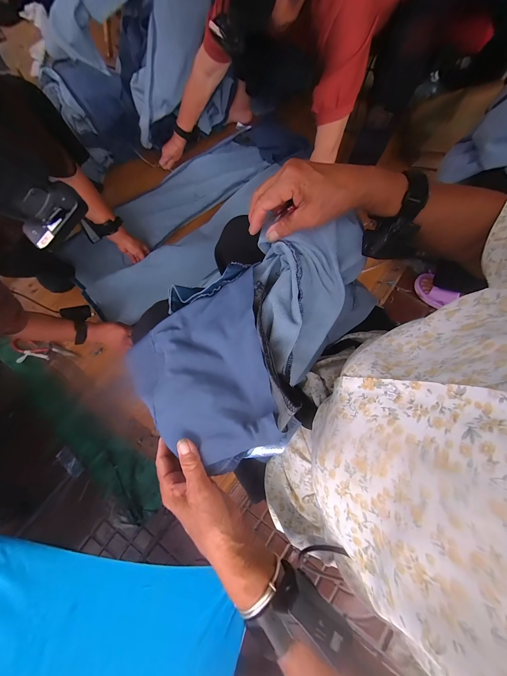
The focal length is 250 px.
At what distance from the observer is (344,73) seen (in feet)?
1.78

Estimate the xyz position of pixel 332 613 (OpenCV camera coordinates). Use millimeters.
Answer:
(68, 236, 211)

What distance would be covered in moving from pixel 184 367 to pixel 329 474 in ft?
0.61

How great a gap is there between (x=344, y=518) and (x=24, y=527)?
877mm

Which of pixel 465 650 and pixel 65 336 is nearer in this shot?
pixel 465 650

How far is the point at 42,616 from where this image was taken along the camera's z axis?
0.633ft

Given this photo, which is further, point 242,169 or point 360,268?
point 242,169

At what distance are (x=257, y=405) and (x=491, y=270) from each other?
29.2 centimetres

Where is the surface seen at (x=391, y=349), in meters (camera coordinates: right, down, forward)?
(0.143, 0.012, 0.255)

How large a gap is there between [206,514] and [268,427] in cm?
10.5

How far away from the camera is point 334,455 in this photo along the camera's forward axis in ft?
0.72

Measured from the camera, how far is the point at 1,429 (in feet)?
2.56

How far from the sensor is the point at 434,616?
5.28 inches

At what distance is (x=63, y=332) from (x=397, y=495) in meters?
0.77

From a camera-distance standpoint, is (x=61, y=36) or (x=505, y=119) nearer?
(x=505, y=119)

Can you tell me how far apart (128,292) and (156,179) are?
1.885 ft

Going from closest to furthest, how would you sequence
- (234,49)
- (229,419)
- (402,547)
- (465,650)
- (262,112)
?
(465,650)
(402,547)
(229,419)
(234,49)
(262,112)

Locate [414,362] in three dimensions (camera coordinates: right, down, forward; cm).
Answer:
(14.7, 2.3, 22.5)

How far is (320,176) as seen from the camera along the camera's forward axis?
24.8 cm

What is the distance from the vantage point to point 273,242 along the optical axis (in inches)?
12.01

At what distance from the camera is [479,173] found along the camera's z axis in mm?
549

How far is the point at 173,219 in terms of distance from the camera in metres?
0.93

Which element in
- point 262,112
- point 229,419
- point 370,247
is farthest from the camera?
point 262,112
